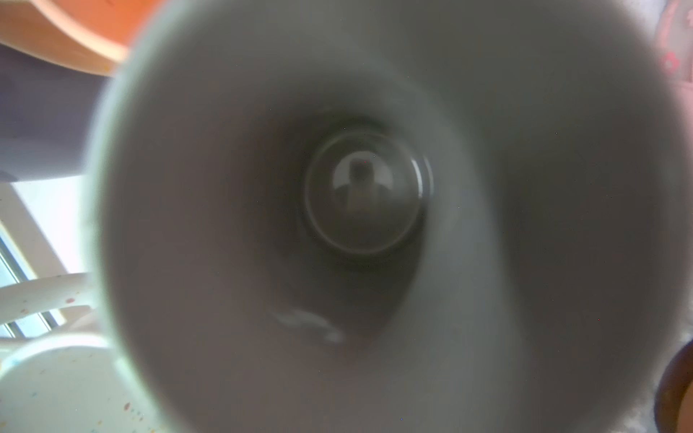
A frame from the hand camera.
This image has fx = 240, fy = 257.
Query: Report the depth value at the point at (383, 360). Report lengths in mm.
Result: 75 mm
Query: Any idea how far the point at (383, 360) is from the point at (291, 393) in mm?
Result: 29 mm
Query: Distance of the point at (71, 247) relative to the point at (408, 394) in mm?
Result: 228 mm
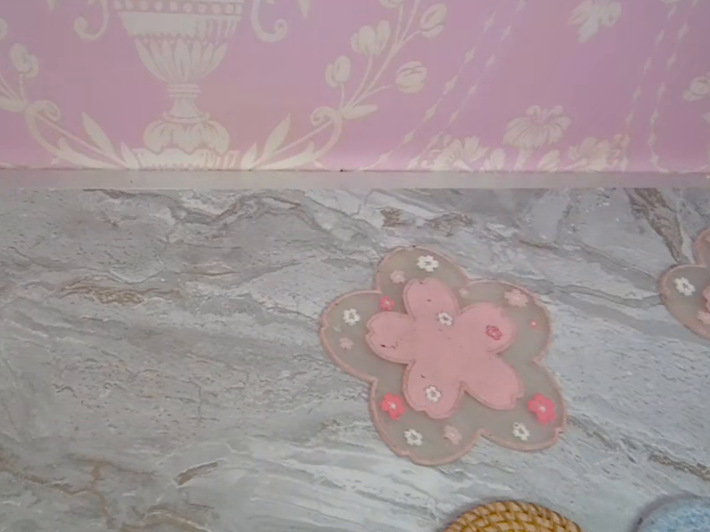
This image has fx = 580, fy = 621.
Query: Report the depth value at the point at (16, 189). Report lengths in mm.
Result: 397 mm
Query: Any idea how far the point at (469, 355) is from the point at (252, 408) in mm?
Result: 142 mm
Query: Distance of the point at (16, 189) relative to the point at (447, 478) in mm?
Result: 344 mm
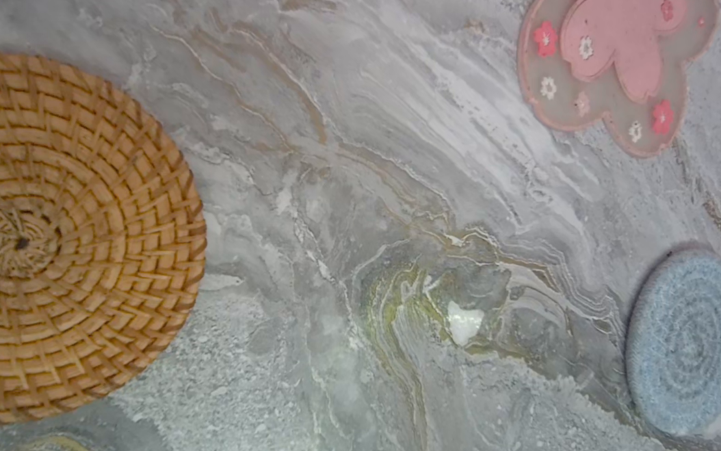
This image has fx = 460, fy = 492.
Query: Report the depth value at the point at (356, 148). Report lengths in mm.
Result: 193 mm
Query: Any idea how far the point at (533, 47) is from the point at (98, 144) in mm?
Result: 194 mm
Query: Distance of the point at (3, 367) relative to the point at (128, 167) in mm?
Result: 70 mm
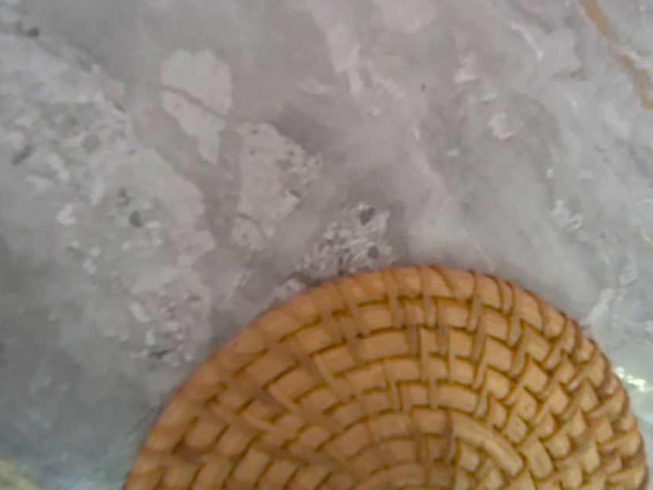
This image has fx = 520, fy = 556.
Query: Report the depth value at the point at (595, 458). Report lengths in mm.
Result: 103 mm
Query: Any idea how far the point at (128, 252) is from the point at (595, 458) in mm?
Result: 98 mm
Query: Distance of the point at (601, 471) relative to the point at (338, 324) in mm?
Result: 65 mm
